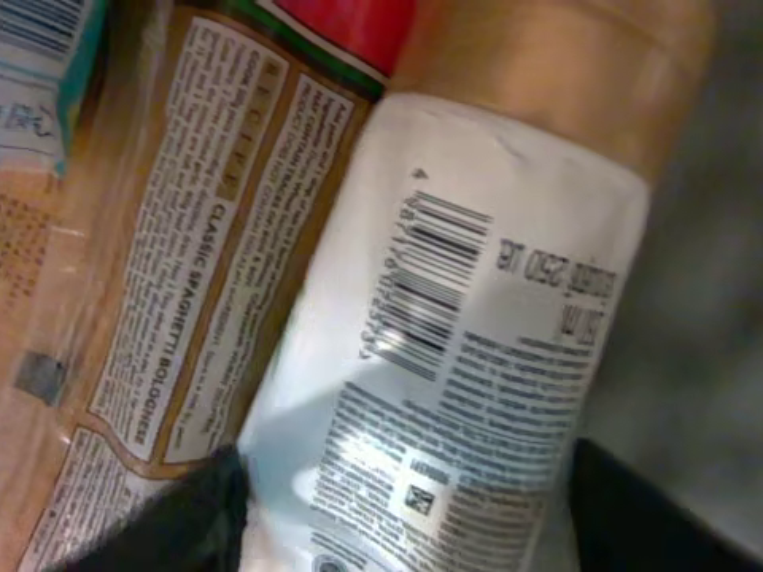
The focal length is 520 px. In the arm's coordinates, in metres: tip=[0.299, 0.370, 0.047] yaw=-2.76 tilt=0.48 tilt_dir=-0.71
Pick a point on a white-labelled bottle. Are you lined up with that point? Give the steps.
White-labelled bottle: pixel (458, 320)
Where the gripper would land: (406, 469)
Error right in the picture ≈ 0.012 m
Error up in the picture ≈ 0.031 m
Picture right, in the arm's axes = (cos(yaw), sin(yaw)) = (cos(-2.76), sin(-2.76)) = (-0.928, -0.372)
Picture up, in the arm's axes = (-sin(yaw), cos(yaw)) = (0.372, -0.928)
Move = error right × picture right + error up × picture up = 0.012 × (-0.928, -0.372) + 0.031 × (0.372, -0.928) = (0.000, -0.033) m
New position = tip + move = (0.299, 0.370) + (0.000, -0.033) = (0.299, 0.337) m
Distance to move = √(0.000² + (-0.033)²) = 0.033 m
Lined up (within 0.02 m)? 0.033 ≥ 0.02, so no
